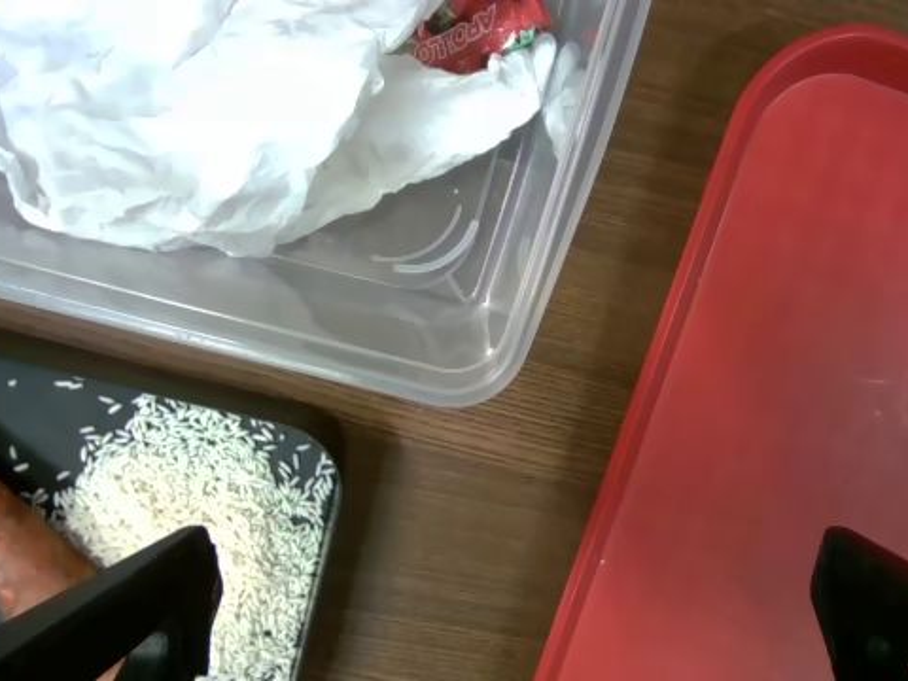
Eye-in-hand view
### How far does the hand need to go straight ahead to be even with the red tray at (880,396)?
Around 16.4 cm

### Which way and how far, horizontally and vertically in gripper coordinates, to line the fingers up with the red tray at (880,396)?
Right 16.1 cm / down 6.9 cm

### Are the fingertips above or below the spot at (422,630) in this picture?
Above

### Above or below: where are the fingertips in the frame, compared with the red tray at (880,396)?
Below

